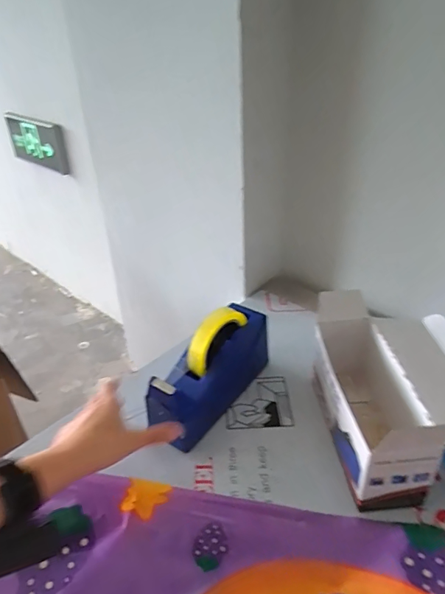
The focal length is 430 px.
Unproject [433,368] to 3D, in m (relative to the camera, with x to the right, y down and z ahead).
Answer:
(0.333, 0.112, 0.680)

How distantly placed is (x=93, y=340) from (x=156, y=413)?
1036mm

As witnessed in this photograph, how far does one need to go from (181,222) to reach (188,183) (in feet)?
0.676

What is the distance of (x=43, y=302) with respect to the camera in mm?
1713

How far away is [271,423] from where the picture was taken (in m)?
0.588

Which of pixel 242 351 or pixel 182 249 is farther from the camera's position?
pixel 182 249

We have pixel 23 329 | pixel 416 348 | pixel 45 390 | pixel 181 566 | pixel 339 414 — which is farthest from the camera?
pixel 23 329

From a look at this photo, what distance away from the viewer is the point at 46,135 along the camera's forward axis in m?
1.366

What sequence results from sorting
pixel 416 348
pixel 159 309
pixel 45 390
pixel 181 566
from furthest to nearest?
pixel 159 309, pixel 45 390, pixel 416 348, pixel 181 566

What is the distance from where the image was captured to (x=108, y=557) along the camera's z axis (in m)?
0.440

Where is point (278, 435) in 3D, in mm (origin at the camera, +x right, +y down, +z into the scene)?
(74, 183, 569)

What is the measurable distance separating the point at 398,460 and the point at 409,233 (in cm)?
62.9

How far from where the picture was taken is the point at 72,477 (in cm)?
41.2

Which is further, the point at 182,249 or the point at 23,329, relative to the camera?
the point at 182,249

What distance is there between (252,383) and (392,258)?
50.1 cm

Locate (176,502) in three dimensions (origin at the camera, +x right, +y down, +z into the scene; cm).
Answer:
(-5.1, 23.0, 48.1)

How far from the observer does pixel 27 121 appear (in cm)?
137.1

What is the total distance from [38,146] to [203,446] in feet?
3.974

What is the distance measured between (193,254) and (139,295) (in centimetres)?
34.9

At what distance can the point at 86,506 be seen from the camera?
0.476 metres

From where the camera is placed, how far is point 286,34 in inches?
25.11

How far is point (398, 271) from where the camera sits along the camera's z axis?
95.5cm

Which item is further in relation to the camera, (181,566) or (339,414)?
(339,414)
